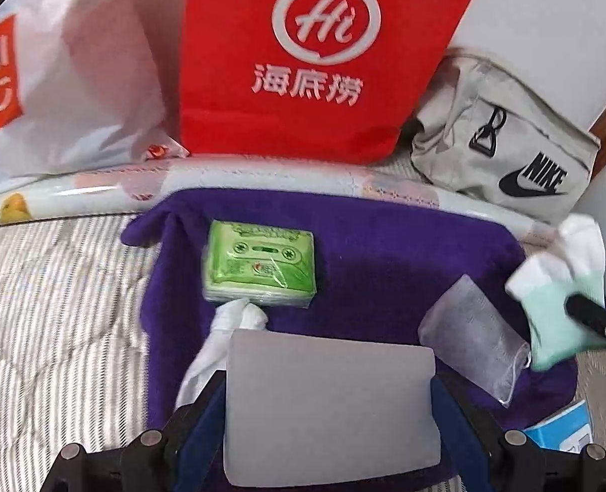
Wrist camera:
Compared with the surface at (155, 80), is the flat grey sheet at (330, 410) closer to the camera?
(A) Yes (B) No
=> A
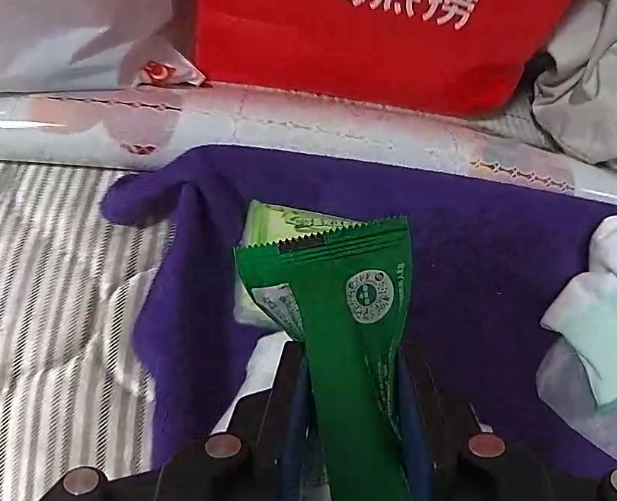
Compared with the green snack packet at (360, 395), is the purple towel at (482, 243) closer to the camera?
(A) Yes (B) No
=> B
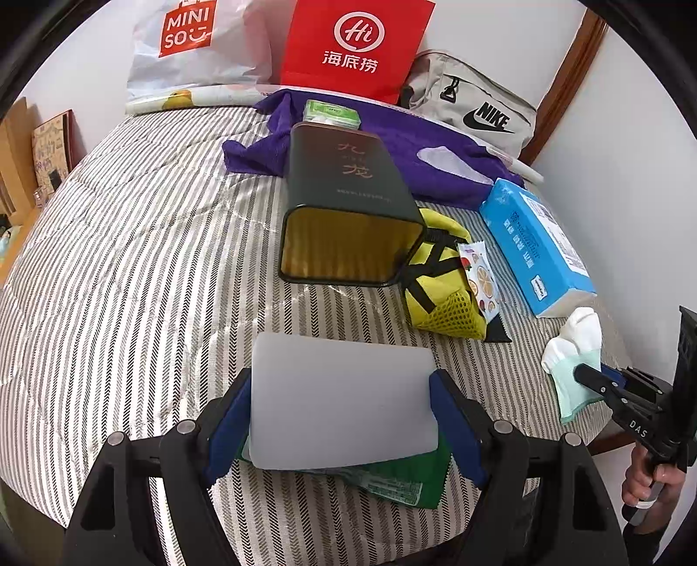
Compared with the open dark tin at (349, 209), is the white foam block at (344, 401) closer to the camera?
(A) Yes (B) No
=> A
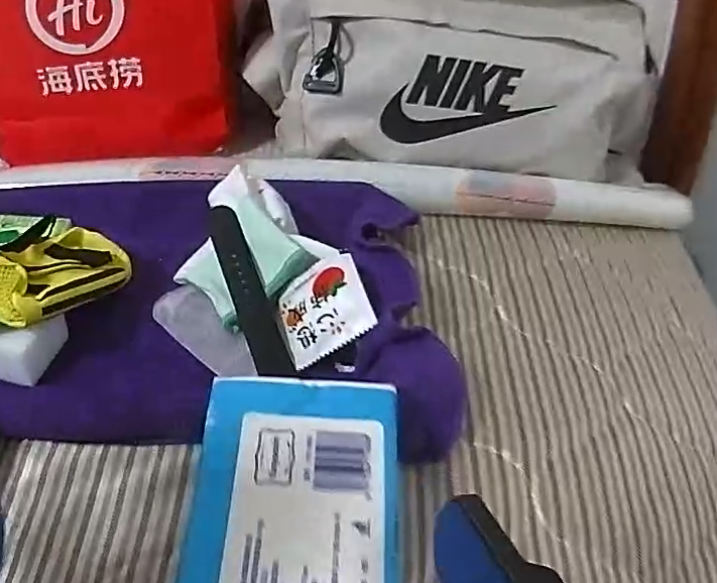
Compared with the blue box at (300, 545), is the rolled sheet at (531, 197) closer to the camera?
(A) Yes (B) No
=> B
